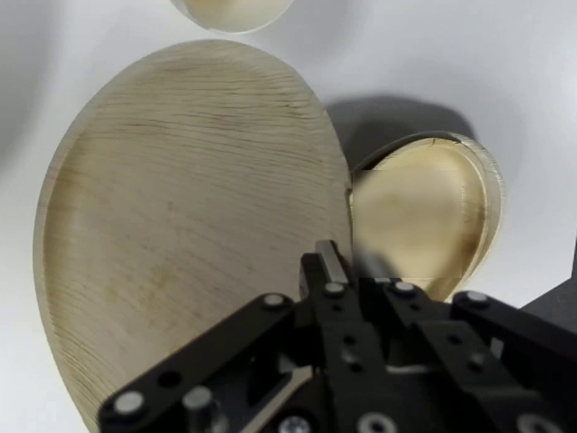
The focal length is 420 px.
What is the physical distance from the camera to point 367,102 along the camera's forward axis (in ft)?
1.311

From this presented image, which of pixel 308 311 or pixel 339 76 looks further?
pixel 339 76

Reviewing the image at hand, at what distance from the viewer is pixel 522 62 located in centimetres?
45.6

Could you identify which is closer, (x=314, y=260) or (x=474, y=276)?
(x=314, y=260)

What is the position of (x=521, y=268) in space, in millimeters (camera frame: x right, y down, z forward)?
(341, 77, 650)

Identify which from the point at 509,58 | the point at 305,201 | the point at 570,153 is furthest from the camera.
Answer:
the point at 570,153

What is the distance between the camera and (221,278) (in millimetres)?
208

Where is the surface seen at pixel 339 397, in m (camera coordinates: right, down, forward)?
(0.009, 0.033, 0.078)

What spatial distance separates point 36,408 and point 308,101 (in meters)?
0.422

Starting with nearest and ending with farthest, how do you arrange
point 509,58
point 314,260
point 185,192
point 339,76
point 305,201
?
1. point 314,260
2. point 305,201
3. point 185,192
4. point 339,76
5. point 509,58

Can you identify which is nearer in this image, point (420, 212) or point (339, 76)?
point (339, 76)

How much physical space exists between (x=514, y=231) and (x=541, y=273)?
0.134m

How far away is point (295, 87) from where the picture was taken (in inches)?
7.35

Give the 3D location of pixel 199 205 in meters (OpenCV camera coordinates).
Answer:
(-0.045, -0.006, 0.212)

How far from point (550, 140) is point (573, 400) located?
0.521 metres

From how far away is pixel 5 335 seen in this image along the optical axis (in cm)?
35.9

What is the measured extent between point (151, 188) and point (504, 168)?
45.3cm

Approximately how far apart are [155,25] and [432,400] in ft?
0.969

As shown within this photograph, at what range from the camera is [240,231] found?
0.203m

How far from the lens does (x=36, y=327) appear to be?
36.7 centimetres

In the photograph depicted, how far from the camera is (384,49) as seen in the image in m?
0.379

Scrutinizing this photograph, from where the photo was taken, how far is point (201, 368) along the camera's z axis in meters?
0.092
